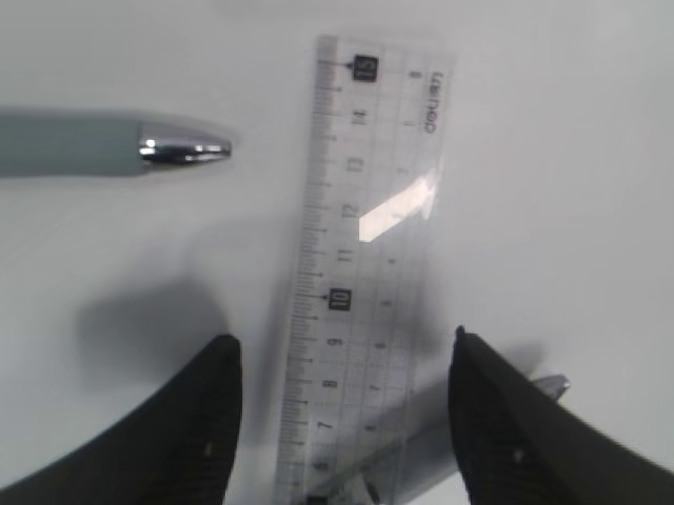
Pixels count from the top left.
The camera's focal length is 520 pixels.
Lining the jaws up with the pen near x=40, y=146 requires a translation of 2.2 inches to the left and 2.1 inches up.
